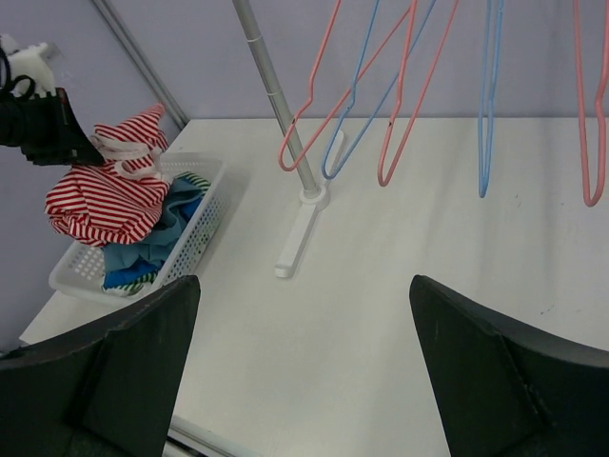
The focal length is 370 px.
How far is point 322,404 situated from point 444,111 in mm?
621

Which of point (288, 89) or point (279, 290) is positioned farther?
point (288, 89)

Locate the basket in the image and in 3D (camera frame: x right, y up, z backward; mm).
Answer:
(191, 249), at (-218, -32, -697)

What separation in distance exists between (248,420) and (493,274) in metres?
0.41

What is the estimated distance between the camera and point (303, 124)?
0.92 metres

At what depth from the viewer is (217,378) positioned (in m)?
0.58

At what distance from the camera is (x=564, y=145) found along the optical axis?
25.68 inches

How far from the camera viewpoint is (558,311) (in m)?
0.49

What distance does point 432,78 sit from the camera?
0.73 meters

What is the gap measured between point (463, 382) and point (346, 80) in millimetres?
799

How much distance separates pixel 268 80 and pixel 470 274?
41.3 cm

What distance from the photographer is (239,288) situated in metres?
0.68

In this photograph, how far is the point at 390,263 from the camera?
0.61 meters

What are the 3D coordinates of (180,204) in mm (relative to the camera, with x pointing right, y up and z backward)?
(-238, 53, -692)

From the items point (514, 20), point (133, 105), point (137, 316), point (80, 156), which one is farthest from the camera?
point (133, 105)

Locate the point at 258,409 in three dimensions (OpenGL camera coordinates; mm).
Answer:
(-72, -255, -533)

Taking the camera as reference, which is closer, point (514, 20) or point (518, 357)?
point (518, 357)

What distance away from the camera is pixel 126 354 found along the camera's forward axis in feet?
0.29
